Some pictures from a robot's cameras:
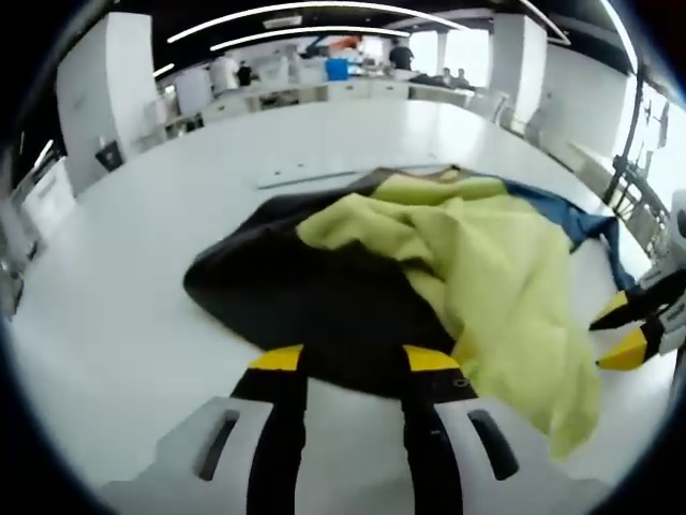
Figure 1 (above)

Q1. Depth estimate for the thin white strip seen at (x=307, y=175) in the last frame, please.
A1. about 10.4 in

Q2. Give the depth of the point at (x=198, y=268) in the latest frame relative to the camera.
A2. about 5.2 in

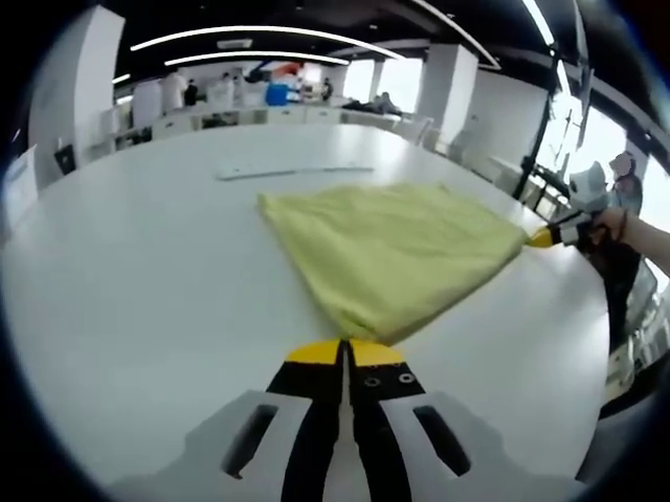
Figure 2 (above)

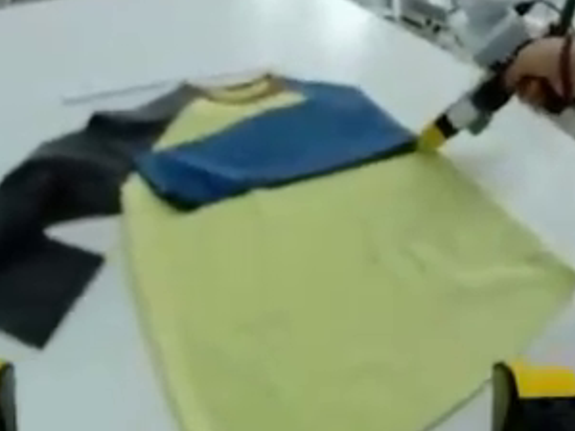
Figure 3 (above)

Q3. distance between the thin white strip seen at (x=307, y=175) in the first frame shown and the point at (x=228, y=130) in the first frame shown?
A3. about 17.4 in

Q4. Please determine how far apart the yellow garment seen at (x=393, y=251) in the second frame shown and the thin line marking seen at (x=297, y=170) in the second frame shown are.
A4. about 8.9 in

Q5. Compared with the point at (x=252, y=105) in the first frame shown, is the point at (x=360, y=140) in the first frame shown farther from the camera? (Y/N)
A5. N

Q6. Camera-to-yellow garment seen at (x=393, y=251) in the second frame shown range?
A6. about 8.3 in

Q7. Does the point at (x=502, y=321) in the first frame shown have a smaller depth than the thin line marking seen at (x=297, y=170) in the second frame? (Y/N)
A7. Y

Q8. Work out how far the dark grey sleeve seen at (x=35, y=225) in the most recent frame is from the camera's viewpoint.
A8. about 10.8 in

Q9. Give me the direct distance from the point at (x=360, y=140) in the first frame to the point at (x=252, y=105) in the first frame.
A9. about 91.1 in

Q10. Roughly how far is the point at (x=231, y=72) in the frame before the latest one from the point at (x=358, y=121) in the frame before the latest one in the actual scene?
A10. about 178.0 in

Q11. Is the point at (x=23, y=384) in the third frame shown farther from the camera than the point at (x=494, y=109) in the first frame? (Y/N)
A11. N

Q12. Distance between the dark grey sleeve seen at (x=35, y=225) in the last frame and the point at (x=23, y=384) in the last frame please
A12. about 5.3 in

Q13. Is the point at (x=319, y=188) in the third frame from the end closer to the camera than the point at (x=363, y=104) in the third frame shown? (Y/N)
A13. Y

